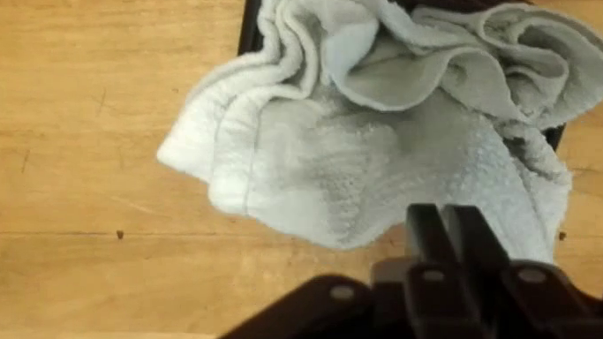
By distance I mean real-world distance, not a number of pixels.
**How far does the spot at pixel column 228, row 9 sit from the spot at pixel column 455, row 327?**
30.9 centimeters

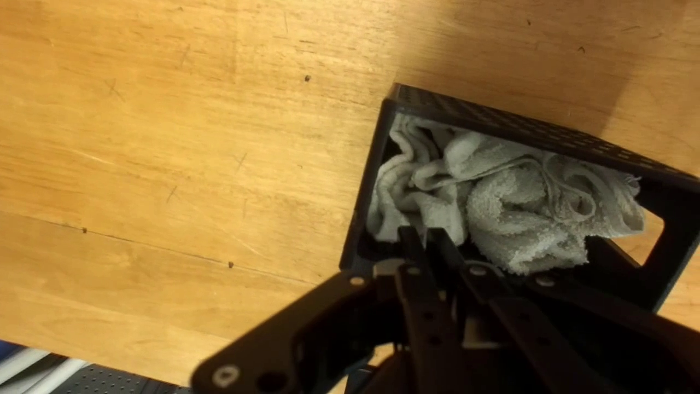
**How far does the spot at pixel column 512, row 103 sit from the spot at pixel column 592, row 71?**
5.2 centimeters

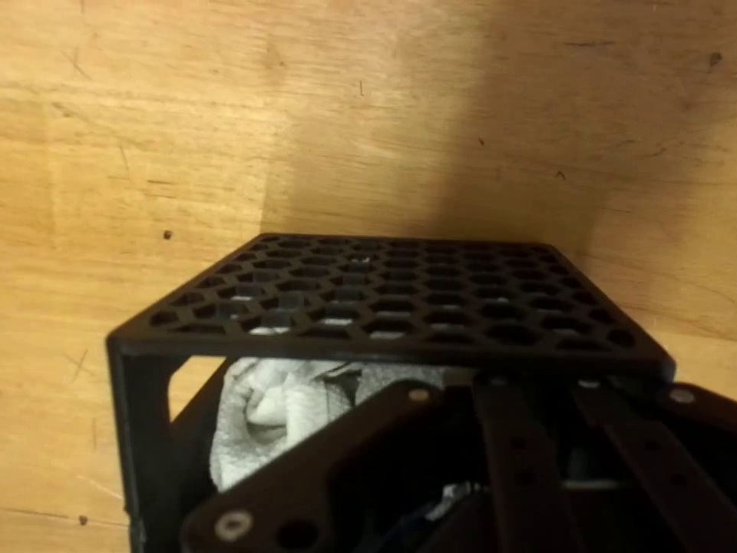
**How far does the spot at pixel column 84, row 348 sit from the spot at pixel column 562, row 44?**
26.3 centimeters

